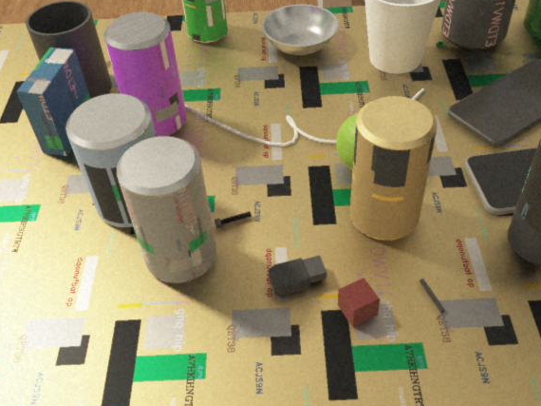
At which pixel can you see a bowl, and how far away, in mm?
[300,29], 817 mm

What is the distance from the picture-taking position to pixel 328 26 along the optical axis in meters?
0.797

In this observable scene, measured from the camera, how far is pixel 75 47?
2.242ft

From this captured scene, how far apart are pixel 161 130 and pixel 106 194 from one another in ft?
0.445

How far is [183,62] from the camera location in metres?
0.789

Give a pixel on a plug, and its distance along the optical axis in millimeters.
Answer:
(296, 275), 539 millimeters

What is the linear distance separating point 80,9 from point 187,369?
0.439 meters

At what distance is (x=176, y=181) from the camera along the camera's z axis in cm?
47.4

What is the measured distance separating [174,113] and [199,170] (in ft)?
0.672

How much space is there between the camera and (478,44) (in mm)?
767

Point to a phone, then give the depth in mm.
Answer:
[513,102], 693 mm

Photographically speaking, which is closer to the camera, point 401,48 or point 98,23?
point 401,48

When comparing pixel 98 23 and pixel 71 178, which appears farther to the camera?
pixel 98 23

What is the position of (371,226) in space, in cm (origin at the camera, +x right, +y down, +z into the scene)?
(9.2, 2.2, 56.9)

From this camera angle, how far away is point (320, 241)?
58.4 centimetres

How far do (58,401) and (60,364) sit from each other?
3.2 cm

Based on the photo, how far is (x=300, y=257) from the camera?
1.879ft

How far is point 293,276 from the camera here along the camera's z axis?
0.538 metres

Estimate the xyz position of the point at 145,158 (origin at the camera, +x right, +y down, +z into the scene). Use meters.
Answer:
(-0.098, -0.035, 0.493)
